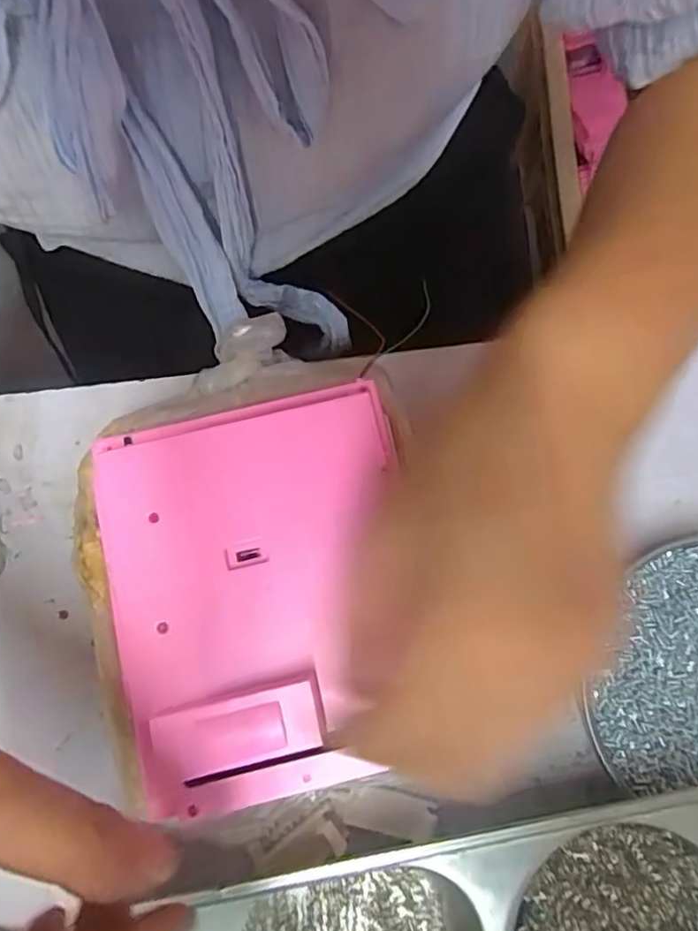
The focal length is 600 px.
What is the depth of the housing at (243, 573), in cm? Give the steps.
Edge pixels: (243, 406), (243, 808)
Physical span ≈ 16.0 cm
Apparent span = 808 - 406 = 402 px
Distance = focal length * physical span / apparent span = 600 * 16.0 / 402 = 23.9 cm
